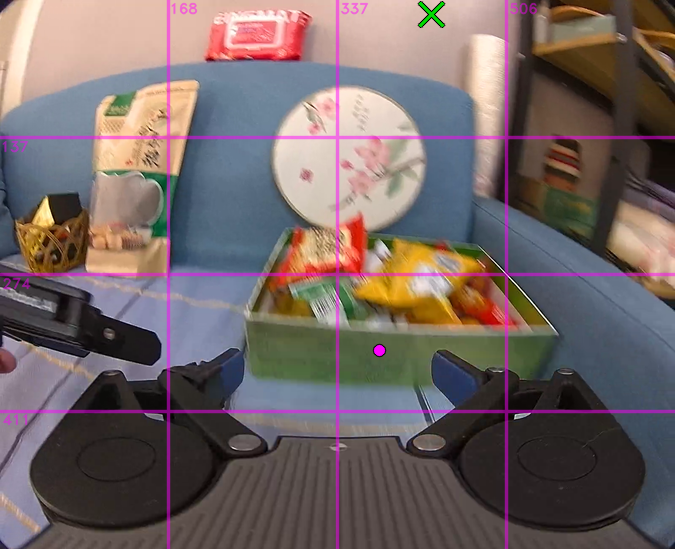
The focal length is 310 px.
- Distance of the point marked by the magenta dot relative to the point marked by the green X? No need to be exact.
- 60 cm
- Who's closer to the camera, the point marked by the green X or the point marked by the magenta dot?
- The point marked by the magenta dot
